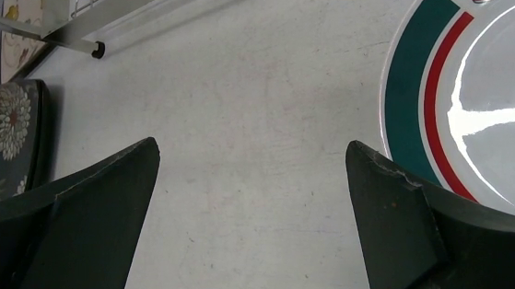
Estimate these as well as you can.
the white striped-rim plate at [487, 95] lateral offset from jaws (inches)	right: 5.0
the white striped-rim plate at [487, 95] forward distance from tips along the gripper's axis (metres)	0.050
